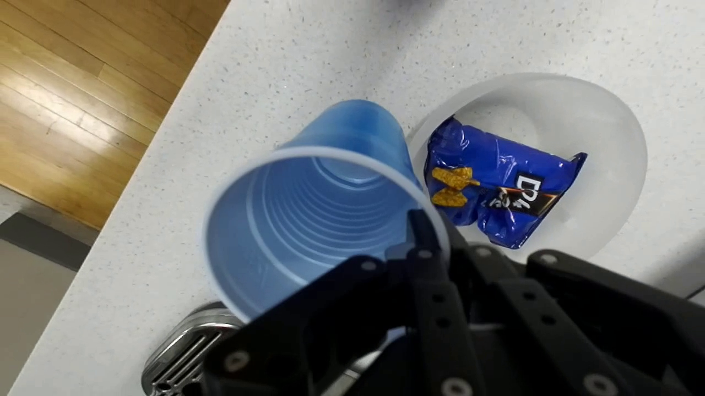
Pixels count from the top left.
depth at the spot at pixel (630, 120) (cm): 36.7
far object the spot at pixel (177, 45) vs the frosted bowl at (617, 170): spot at pixel (177, 45)
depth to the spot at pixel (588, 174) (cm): 40.5
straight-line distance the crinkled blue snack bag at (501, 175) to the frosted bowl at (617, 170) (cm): 13.3
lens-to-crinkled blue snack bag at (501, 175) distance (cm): 35.7
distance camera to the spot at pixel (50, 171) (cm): 138.2
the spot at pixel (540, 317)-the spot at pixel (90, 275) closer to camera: spot at pixel (540, 317)
